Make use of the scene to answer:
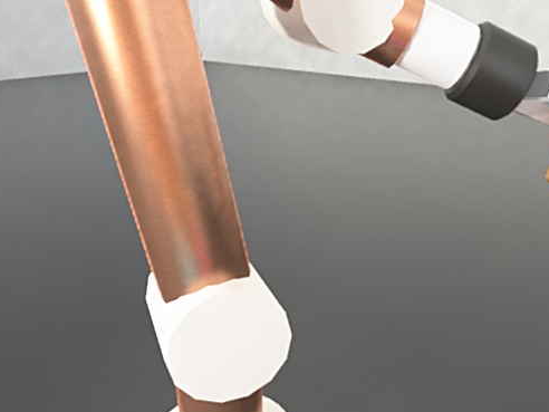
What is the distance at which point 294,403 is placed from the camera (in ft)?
1.83

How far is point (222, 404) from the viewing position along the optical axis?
429mm

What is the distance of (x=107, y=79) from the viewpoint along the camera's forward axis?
34.6 cm

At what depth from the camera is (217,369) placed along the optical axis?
0.40 metres

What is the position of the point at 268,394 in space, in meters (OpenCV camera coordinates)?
(-0.006, 0.189, 0.574)

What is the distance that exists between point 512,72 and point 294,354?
368 millimetres

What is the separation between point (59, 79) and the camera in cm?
271.2

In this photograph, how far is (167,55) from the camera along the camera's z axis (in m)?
0.34

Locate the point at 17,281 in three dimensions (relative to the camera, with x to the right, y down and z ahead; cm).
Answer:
(-34.9, 10.6, 82.7)

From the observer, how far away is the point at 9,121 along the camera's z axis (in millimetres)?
1857

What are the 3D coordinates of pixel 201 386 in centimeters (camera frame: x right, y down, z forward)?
(-5.0, 12.5, 40.1)

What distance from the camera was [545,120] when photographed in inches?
21.46

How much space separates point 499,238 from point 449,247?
0.10 metres

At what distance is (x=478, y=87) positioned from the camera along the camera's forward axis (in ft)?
1.54
